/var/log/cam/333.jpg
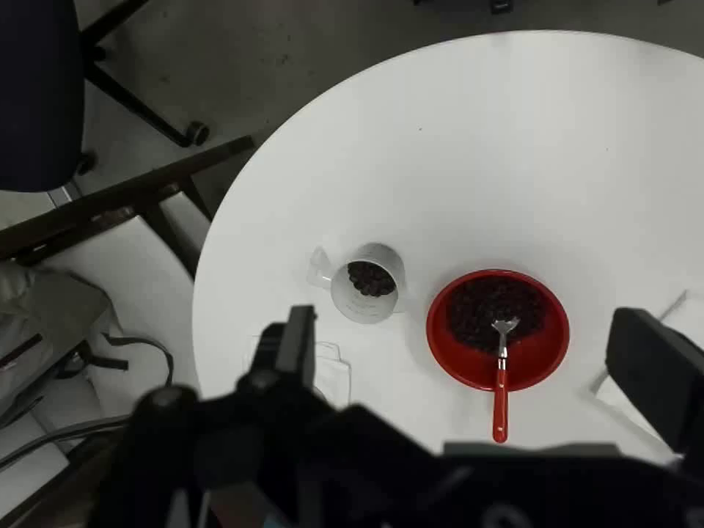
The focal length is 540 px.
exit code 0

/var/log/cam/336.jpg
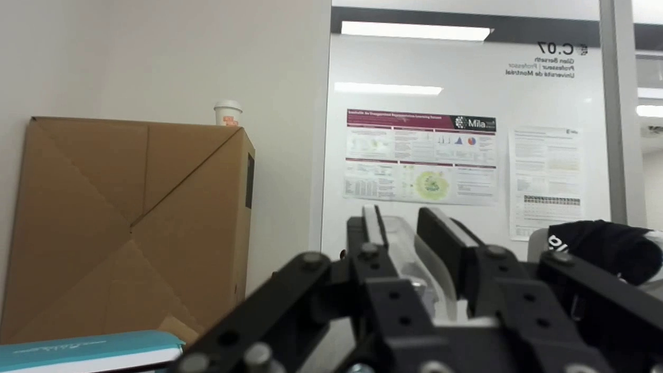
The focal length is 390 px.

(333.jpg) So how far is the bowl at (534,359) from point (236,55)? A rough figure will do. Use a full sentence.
The segment joining the bowl at (534,359) and point (236,55) has a length of 119 cm.

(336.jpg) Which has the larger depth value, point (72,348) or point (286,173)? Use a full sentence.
Comparing how far point (72,348) and point (286,173) are from the camera, the farther is point (286,173).

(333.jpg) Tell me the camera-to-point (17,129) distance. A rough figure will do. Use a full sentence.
Point (17,129) appears at a camera distance of 102 cm.

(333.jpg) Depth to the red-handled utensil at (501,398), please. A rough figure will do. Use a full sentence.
The z-distance from the camera to the red-handled utensil at (501,398) is 65 cm.

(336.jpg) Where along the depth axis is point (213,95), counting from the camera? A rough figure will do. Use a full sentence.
Seen from the camera, point (213,95) lies at a depth of 123 cm.

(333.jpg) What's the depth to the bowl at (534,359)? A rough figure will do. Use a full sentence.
The bowl at (534,359) sits 68 cm from the camera.

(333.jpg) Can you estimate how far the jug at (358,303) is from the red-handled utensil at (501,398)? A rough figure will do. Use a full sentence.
The vector from the red-handled utensil at (501,398) to the jug at (358,303) has a length of 22 cm.

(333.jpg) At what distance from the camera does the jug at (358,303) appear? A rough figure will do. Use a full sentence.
From where the picture was taken, the jug at (358,303) is about 72 cm away.

